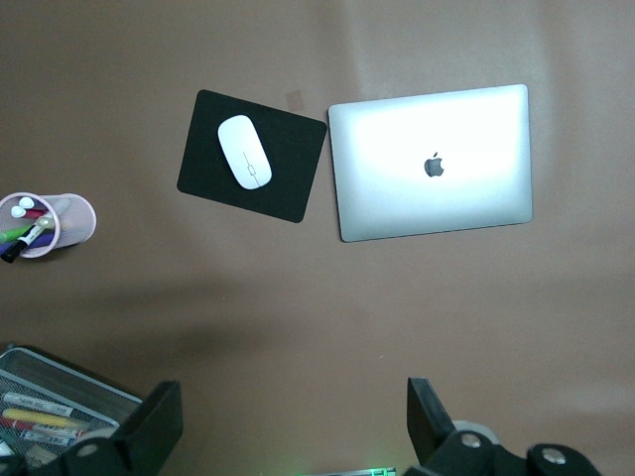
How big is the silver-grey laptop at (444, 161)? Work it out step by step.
Real span ≈ 30.1 cm
Edge pixels: (335, 174), (529, 152)
Span in the image = √((529 − 335)² + (174 − 152)²) = 195 px
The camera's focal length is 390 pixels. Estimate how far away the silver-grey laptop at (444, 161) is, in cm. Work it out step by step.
Depth = focal length × real span ÷ span in the image = 390 × 30.1 ÷ 195 = 60.2 cm
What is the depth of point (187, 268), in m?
0.627
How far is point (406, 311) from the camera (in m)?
0.631
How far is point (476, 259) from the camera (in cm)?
61.7
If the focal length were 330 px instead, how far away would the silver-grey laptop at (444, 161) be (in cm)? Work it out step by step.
Depth = focal length × real span ÷ span in the image = 330 × 30.1 ÷ 195 = 50.9 cm
